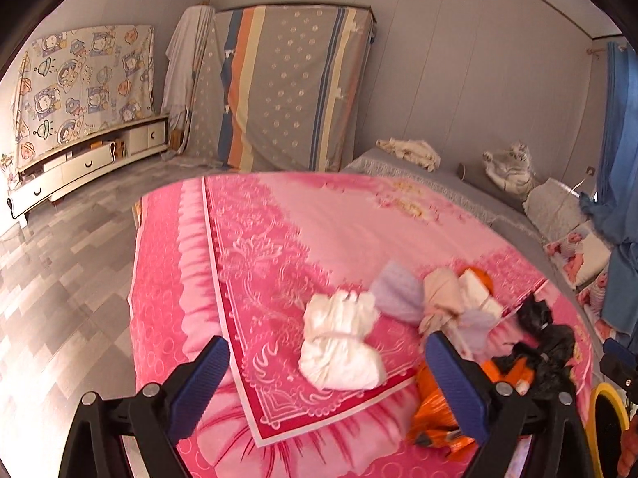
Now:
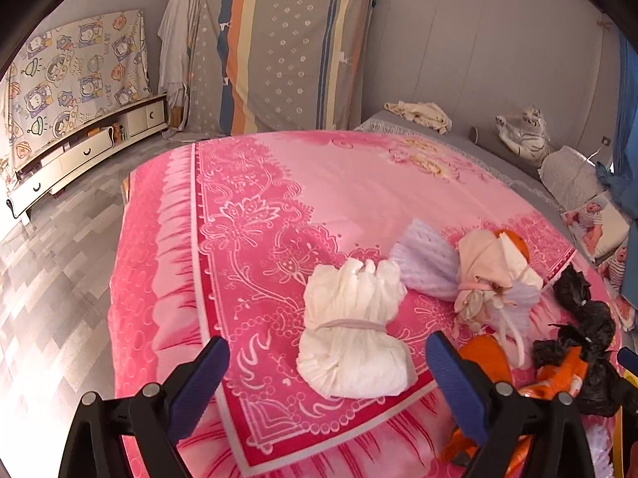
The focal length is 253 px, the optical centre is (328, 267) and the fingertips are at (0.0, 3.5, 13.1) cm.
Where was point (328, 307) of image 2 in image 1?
[322, 324]
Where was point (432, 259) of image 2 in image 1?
[403, 292]
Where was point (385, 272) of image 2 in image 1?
[364, 300]
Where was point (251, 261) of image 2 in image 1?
[261, 289]
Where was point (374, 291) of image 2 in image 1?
[355, 313]
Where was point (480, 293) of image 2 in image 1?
[438, 318]
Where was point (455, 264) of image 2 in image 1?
[421, 296]
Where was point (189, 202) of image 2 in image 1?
[206, 236]
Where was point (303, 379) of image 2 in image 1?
[303, 376]
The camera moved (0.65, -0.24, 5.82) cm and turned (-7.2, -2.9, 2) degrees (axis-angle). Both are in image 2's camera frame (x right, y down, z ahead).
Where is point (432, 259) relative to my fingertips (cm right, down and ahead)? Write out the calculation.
Match in image 1: (403, 292)
Lens distortion: too large to triangulate
Depth by eye ≈ 18.7 cm
Right of the camera ≈ 8.2 cm
Down from the camera ≈ -0.6 cm
From the fingertips = (right, down, depth) - fingertips = (8.2, -0.6, 18.7) - (0.0, 3.5, 13.1) = (8.2, -4.1, 5.6) cm
Between the fingers? no
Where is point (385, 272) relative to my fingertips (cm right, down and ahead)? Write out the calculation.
Match in image 1: (364, 300)
Lens distortion: small
With the camera's turn undone = (364, 300) rotated by (7.2, 2.9, -2) degrees = (377, 267)
Shift in x = 377 - 385 = -8 px, too small to triangulate
Depth by eye ≈ 14.8 cm
Right of the camera = (x - centre x) × depth / focal length = (385 - 328) × 14.8 / 253 = 3.3 cm
Down from the camera = (y - centre y) × depth / focal length = (272 - 267) × 14.8 / 253 = 0.3 cm
From the fingertips = (right, down, depth) - fingertips = (3.3, 0.3, 14.8) - (0.0, 3.5, 13.1) = (3.3, -3.2, 1.7) cm
Between the fingers? no
